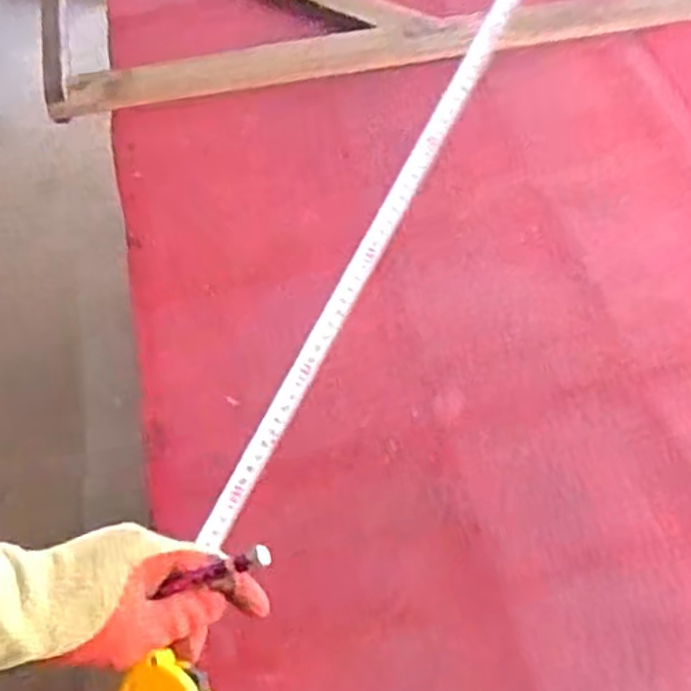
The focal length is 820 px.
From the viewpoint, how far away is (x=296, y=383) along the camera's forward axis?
0.588m

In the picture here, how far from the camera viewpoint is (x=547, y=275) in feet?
2.788

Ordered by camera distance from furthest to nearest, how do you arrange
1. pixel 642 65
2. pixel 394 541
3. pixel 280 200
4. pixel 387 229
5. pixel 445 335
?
1. pixel 642 65
2. pixel 280 200
3. pixel 445 335
4. pixel 394 541
5. pixel 387 229

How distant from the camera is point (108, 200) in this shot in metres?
2.104

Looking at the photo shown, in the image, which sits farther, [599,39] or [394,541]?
[599,39]

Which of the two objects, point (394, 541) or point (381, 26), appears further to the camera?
point (381, 26)

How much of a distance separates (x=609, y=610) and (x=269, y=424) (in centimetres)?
30.8

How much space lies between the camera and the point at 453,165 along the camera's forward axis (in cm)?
96.4

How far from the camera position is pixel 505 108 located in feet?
3.261

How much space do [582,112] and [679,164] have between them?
128 millimetres

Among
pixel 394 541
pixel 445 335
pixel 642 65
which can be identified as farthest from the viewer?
pixel 642 65

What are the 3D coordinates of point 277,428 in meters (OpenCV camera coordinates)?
(-0.049, 0.060, 0.586)

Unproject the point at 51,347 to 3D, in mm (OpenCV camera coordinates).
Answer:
(-718, 5, 1989)

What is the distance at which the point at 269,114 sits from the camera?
39.11 inches

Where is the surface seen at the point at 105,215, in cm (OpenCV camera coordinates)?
(-61.6, -33.3, 210.2)

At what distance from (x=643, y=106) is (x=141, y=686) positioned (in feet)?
2.767

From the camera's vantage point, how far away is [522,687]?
2.021 ft

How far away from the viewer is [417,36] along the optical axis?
1.029m

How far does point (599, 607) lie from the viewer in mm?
650

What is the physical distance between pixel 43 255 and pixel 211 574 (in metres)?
1.745

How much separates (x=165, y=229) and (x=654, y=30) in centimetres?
67.1

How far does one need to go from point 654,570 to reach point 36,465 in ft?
4.906

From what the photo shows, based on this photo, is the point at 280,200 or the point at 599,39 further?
the point at 599,39
